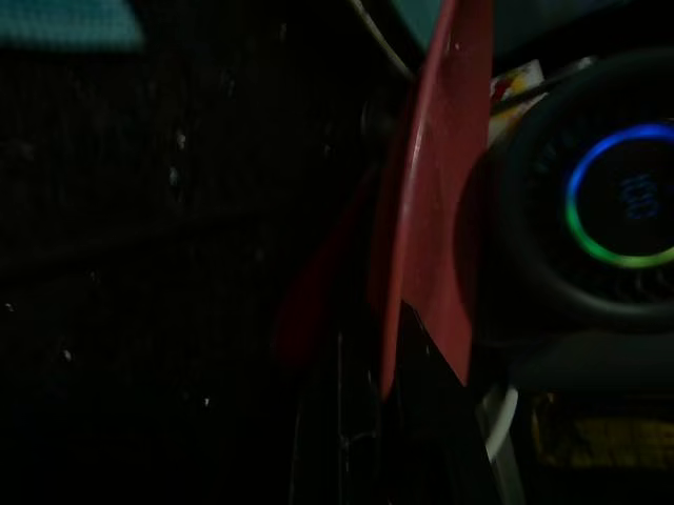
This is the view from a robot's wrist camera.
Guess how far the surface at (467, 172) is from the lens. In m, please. Approximately 0.174 m.
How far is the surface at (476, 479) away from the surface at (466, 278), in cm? Approximately 13.4 cm.
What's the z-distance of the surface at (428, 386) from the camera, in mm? Approximately 69 mm.
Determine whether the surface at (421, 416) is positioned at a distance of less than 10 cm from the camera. Yes.
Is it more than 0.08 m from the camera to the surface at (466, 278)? Yes.
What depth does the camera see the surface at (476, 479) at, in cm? Approximately 6.0 cm.
